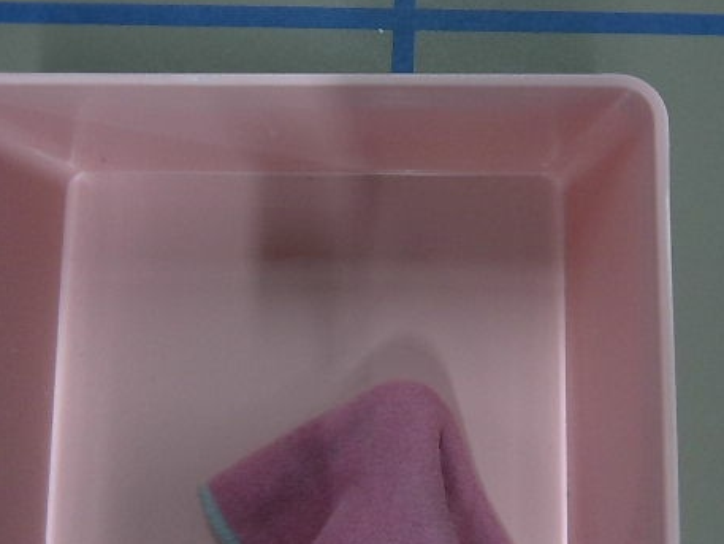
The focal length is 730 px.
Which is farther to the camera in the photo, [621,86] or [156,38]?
[156,38]

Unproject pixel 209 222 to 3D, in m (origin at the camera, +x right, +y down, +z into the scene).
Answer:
(-0.068, -0.022, 0.333)

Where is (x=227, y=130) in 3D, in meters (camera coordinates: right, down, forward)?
(-0.051, -0.053, 0.277)

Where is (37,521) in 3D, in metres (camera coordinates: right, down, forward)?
(-0.137, 0.105, 0.322)

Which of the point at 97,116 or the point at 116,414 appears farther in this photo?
the point at 116,414

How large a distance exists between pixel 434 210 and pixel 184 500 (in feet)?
0.55

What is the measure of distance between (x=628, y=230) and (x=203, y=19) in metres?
0.21

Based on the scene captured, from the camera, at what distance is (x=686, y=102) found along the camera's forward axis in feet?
1.07

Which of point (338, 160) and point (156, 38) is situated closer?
point (338, 160)

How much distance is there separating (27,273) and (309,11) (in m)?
0.17

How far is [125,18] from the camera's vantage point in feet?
1.13

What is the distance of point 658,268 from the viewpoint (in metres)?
0.23

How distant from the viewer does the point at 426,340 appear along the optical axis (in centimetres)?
32.3

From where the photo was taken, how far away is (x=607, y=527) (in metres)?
0.28

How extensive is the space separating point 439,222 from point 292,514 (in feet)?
0.46

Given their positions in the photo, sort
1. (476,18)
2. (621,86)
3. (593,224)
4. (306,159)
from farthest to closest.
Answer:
(476,18) > (306,159) > (593,224) > (621,86)

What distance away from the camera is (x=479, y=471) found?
1.041 feet

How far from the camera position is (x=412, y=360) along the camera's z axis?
0.32 meters

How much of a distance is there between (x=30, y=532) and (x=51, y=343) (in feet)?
0.26

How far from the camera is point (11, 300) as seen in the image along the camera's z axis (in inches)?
11.90

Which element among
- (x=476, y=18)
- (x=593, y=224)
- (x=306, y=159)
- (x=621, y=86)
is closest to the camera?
(x=621, y=86)

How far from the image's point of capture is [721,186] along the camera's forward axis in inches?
12.69

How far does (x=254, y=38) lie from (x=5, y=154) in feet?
0.39
